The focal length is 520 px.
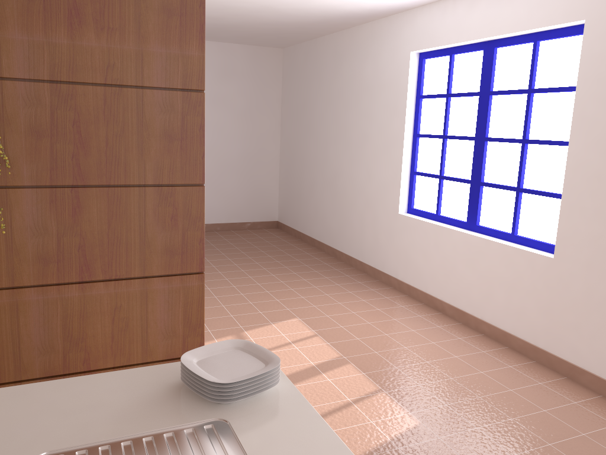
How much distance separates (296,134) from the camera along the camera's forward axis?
6896mm

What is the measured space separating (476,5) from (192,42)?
2.55 meters

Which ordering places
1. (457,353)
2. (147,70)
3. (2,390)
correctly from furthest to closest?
(457,353), (147,70), (2,390)

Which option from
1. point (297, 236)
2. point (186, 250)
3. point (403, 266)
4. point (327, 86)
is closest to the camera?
point (186, 250)

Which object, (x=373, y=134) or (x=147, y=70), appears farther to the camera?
(x=373, y=134)

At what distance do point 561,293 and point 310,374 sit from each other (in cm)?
165

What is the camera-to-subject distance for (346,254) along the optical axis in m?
5.79

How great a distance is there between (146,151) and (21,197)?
0.51 metres

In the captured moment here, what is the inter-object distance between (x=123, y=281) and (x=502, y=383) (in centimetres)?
228

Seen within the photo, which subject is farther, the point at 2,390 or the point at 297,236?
the point at 297,236

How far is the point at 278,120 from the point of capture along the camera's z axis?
7364 mm

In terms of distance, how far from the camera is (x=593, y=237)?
10.1ft

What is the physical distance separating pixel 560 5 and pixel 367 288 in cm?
276

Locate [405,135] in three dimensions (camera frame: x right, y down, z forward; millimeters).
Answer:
(925, -829, 4730)

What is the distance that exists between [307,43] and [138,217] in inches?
192

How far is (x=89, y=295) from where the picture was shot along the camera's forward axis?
2.20 metres

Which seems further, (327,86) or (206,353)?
(327,86)

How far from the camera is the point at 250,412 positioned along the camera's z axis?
1252 millimetres

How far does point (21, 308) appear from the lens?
6.89 feet

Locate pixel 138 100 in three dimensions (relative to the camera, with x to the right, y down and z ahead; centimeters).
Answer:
(-67, -52, 213)

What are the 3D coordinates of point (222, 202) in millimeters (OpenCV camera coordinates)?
(-1109, -348, 7256)

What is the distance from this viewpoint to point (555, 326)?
3.34 metres

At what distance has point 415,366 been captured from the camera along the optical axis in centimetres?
334
